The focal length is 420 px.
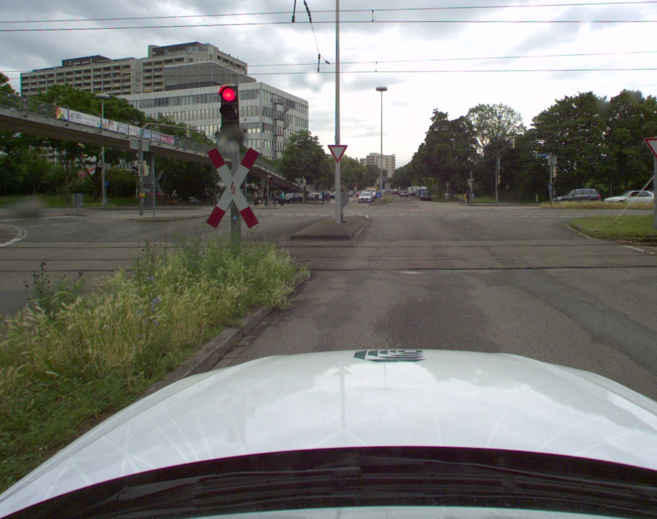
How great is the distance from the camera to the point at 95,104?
180 feet

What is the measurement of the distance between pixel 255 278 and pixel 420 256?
462cm

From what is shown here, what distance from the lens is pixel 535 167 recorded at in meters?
54.0

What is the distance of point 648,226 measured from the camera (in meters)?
14.0

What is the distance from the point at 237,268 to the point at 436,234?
9.82 metres

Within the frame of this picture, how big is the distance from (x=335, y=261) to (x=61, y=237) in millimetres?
11245

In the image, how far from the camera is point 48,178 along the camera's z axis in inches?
2589

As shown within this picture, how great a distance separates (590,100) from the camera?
155 ft

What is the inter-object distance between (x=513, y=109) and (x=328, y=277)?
217 ft

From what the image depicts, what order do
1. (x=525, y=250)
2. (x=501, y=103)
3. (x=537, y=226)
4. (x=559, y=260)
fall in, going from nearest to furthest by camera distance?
1. (x=559, y=260)
2. (x=525, y=250)
3. (x=537, y=226)
4. (x=501, y=103)

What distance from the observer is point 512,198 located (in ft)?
189

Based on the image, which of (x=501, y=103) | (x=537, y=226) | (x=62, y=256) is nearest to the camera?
(x=62, y=256)

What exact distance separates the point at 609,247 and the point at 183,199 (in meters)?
60.9

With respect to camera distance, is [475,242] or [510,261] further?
[475,242]

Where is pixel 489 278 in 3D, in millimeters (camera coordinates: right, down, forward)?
(2809, 323, 7136)

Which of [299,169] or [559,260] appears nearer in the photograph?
[559,260]

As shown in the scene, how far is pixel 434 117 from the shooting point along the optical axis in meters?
63.5

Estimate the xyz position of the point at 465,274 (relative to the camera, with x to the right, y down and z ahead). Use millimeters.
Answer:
(2506, 270, 7556)

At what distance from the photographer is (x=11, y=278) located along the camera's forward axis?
8.46 metres

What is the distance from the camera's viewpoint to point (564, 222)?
16714mm

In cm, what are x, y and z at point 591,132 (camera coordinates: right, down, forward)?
(3155, -1466, 4540)

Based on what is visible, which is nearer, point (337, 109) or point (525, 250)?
point (525, 250)

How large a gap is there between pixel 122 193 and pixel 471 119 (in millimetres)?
55636
